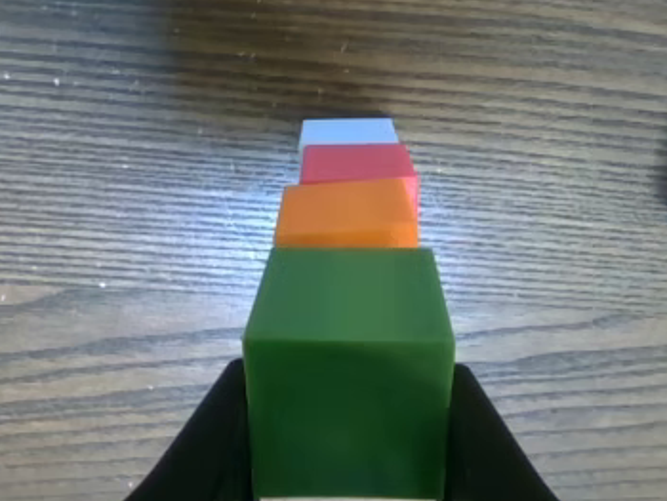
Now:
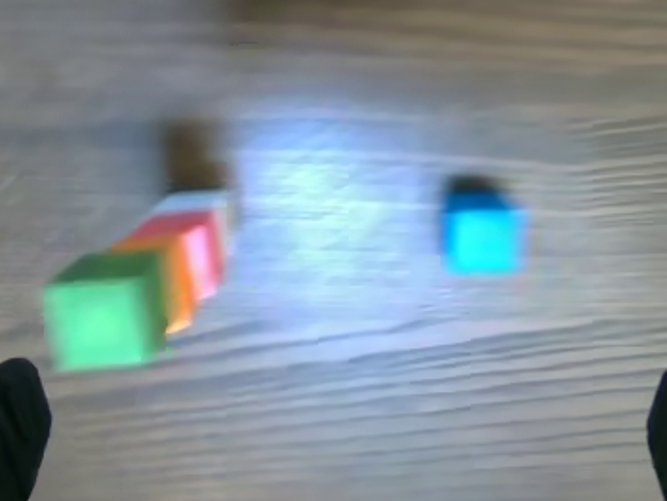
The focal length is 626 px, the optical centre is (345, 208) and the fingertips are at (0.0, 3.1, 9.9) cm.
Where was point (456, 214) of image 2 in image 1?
out of view
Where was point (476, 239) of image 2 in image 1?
out of view
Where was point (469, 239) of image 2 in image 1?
out of view
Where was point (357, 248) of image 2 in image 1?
[556, 214]
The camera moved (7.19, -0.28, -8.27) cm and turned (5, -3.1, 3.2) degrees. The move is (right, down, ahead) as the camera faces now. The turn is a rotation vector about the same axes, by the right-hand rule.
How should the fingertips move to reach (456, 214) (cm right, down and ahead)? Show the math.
Match in image 1: out of view, so can't triangulate
Depth by eye: about 24.3 cm
Right of the camera = (x - centre x) * depth / focal length = (456 - 345) * 24.3 / 626 = 4.3 cm
Down from the camera = (y - centre y) * depth / focal length = (214 - 208) * 24.3 / 626 = 0.2 cm
From the fingertips = (right, down, depth) - fingertips = (4.3, 0.2, 24.3) - (0.0, 3.1, 9.9) = (4.3, -2.9, 14.4) cm
Between the fingers? no
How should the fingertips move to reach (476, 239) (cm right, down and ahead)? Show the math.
Match in image 1: out of view, so can't triangulate
Depth by eye: about 24.3 cm
Right of the camera = (x - centre x) * depth / focal length = (476 - 345) * 24.3 / 626 = 5.1 cm
Down from the camera = (y - centre y) * depth / focal length = (239 - 208) * 24.3 / 626 = 1.2 cm
From the fingertips = (right, down, depth) - fingertips = (5.1, 1.2, 24.3) - (0.0, 3.1, 9.9) = (5.1, -1.9, 14.4) cm
Between the fingers? no
